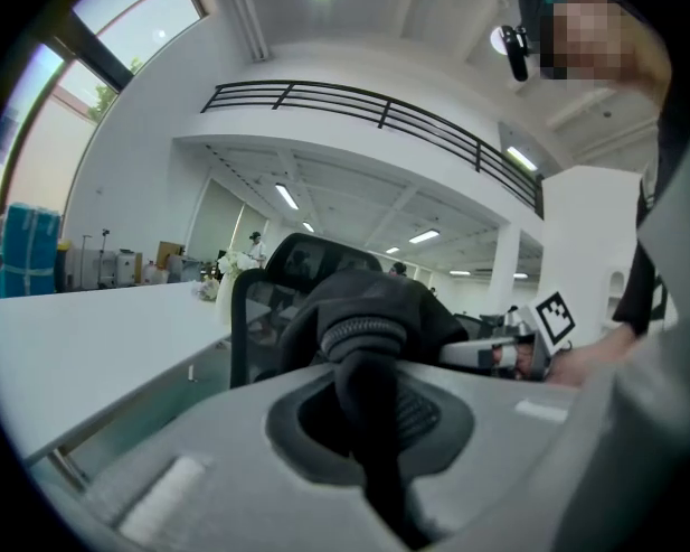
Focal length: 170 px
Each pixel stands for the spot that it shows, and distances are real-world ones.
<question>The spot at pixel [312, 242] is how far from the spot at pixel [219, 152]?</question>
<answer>Around 13.5 ft.</answer>
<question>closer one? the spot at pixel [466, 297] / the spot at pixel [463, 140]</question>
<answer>Going with the spot at pixel [463, 140].</answer>
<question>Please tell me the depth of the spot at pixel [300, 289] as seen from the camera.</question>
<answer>Approximately 1.7 ft.</answer>
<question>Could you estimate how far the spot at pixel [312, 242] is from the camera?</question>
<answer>That's 1.8 ft.</answer>
